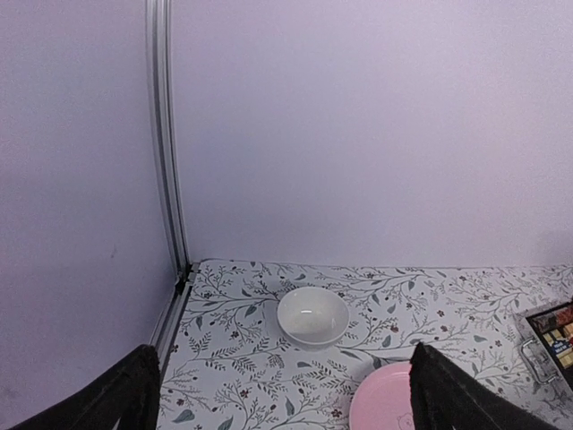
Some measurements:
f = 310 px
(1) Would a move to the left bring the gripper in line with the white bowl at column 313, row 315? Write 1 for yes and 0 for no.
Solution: 0
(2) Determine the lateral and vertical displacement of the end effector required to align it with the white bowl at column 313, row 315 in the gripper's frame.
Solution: Go 50 millimetres to the right and 289 millimetres down.
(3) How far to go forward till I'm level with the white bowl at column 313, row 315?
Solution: Around 312 millimetres to go.
